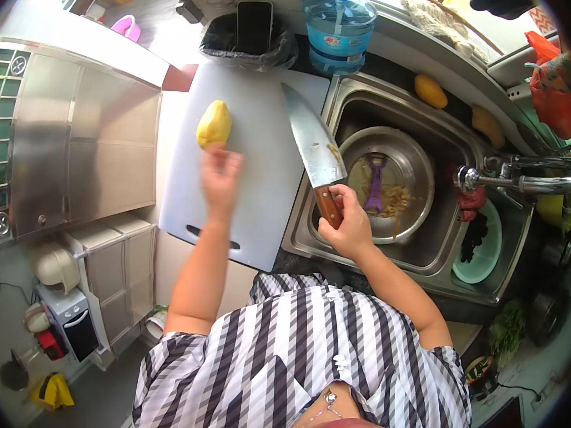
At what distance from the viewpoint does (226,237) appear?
0.36m

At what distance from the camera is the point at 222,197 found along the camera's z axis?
1.122 feet

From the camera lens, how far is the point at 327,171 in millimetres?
395

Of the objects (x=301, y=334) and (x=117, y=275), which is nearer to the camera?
(x=301, y=334)

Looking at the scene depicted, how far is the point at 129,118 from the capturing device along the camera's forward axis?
3.413 feet

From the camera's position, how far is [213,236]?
1.119 feet

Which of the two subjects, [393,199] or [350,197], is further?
[393,199]

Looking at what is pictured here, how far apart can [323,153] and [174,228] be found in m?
0.39

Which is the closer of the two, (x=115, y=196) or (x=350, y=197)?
(x=350, y=197)

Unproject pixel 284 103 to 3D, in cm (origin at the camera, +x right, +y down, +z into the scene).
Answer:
(-0.1, -22.8, 41.3)

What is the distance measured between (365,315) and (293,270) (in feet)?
0.82

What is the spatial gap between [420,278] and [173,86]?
1.76m

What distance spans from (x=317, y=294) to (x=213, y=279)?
0.550 ft

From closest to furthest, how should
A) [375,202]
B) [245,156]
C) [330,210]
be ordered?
1. [330,210]
2. [245,156]
3. [375,202]

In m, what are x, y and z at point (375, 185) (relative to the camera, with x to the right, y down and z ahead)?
(0.277, -0.087, 0.627)

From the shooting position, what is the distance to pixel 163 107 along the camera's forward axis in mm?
1266

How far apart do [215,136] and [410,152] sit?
0.54 m

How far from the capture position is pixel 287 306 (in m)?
0.24

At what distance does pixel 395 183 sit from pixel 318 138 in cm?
38.4

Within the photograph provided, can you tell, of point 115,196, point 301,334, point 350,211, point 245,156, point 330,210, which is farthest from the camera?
point 115,196

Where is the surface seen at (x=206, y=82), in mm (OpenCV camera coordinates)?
(-181, -310, 424)

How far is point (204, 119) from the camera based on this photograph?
15.24 inches

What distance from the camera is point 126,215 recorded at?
3.783ft
